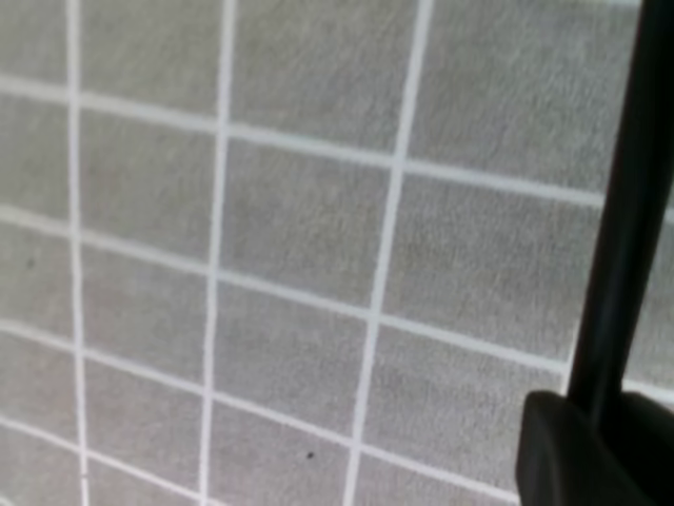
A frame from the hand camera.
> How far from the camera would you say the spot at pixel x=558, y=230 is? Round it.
The camera is separated from the spot at pixel x=558, y=230 by 13 cm.
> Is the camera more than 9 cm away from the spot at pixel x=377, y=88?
yes
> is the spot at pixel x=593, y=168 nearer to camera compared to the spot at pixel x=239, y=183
yes
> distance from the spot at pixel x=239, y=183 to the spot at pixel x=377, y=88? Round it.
A straight line from the spot at pixel x=239, y=183 to the spot at pixel x=377, y=88 would be 4 cm long.
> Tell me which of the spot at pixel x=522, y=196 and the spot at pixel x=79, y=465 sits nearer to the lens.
Between the spot at pixel x=79, y=465 and the spot at pixel x=522, y=196, the nearer to the camera turns out to be the spot at pixel x=522, y=196.
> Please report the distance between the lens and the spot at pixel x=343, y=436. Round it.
The range from the camera to the spot at pixel x=343, y=436 is 17 cm.
